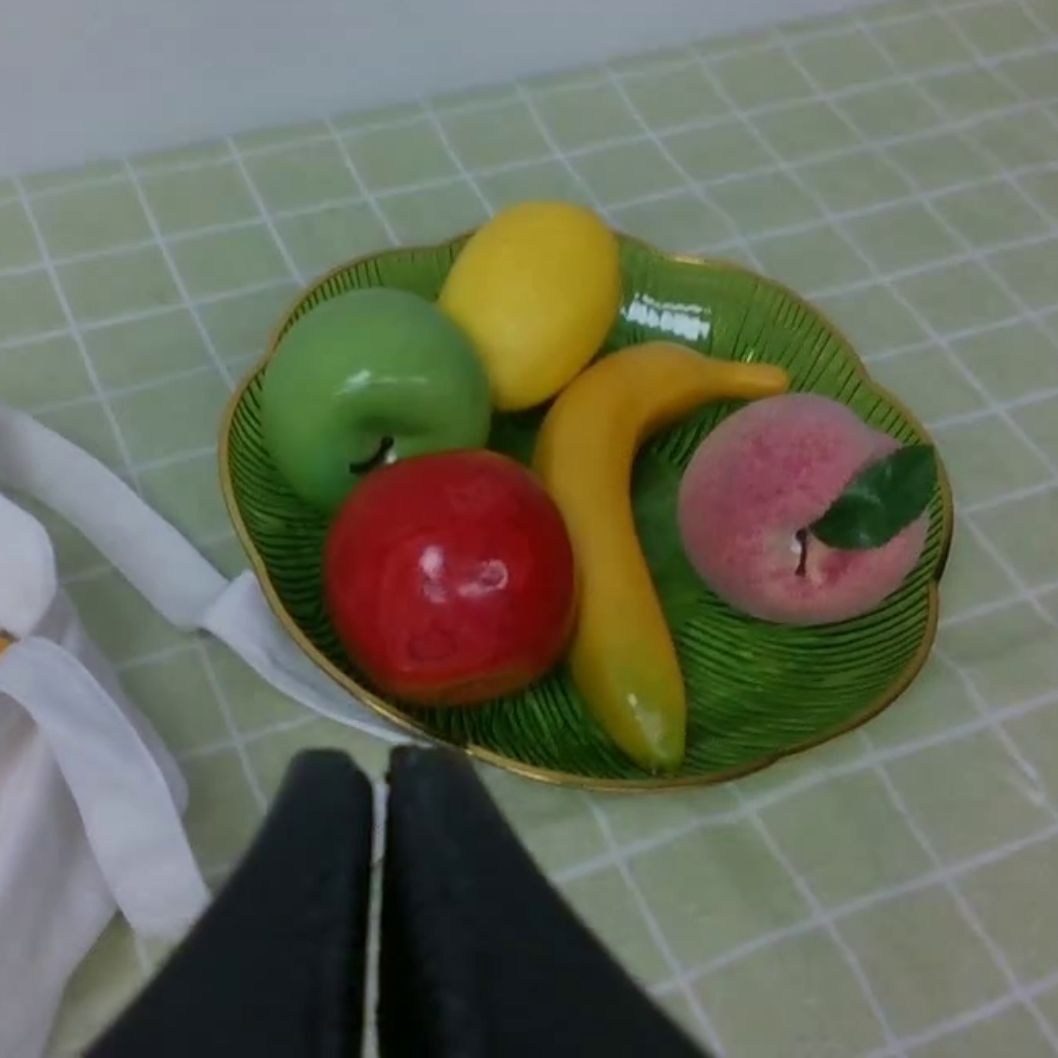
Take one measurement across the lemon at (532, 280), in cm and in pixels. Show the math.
Real span ~ 6.4 cm
Edges: (497, 214), (580, 369)
Span in pixels = sqrt((580 - 497)**2 + (369 - 214)**2) = 176 px
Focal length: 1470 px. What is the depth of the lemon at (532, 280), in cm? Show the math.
Distance = focal length * real span / span in pixels = 1470 * 6.4 / 176 = 53.5 cm
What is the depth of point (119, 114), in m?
0.63
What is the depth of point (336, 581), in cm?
44.8
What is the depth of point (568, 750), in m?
0.46
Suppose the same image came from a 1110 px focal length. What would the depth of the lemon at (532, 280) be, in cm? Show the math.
Distance = focal length * real span / span in pixels = 1110 * 6.4 / 176 = 40.4 cm
